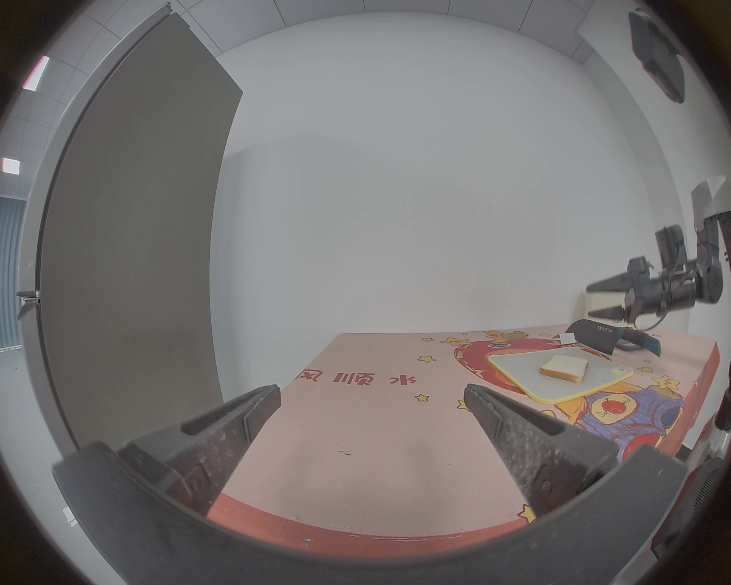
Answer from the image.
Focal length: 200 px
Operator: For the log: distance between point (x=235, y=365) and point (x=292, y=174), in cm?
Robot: 73.4 cm
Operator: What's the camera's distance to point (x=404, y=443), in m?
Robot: 0.163 m
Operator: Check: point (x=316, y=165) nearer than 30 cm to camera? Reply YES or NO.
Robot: NO
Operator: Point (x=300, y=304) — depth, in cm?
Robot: 62.3 cm
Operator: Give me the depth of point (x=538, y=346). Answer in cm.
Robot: 40.2 cm
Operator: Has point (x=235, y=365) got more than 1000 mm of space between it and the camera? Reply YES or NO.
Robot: NO
